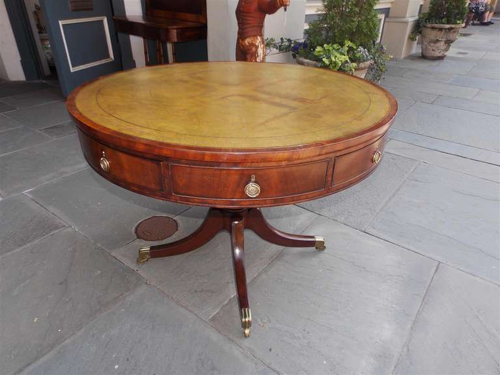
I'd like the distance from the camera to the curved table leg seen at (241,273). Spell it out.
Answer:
One hundred eighty-six centimetres
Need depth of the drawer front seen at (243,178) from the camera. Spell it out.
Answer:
One hundred thirty-six centimetres
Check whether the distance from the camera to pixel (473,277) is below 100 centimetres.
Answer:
No
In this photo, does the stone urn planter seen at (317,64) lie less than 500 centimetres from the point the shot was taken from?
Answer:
Yes
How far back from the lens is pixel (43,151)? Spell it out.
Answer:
Three hundred five centimetres
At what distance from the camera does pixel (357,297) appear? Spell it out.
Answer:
One hundred ninety-one centimetres
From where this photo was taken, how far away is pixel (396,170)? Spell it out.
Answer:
Two hundred eighty-nine centimetres
